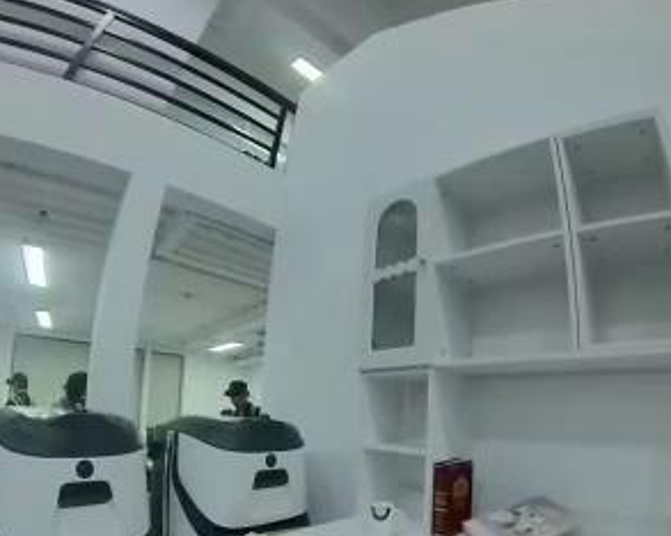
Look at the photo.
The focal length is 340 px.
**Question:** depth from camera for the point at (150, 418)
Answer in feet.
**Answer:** 15.4 feet.

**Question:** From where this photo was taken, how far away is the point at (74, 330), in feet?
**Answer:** 14.7 feet.

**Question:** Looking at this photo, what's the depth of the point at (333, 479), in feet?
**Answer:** 4.6 feet.

